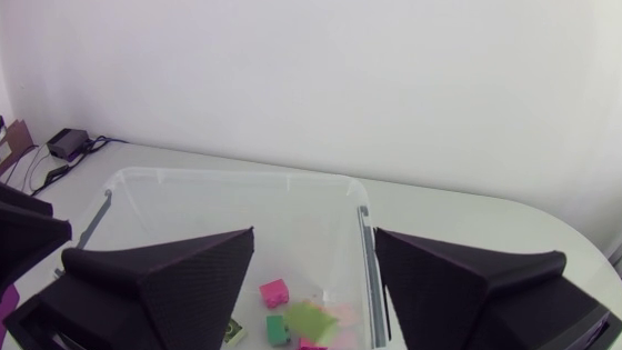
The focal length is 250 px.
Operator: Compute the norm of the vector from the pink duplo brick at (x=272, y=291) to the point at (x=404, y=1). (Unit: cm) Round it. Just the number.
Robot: 46
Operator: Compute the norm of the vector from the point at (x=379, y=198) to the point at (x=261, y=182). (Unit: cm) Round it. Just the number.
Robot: 29
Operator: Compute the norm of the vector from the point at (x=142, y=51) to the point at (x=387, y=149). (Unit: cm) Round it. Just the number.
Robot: 60
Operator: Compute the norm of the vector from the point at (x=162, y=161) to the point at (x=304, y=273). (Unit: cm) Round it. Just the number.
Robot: 47
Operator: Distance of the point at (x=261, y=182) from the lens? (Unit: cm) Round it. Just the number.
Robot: 24
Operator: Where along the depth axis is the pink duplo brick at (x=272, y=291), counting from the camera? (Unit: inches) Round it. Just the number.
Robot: 11
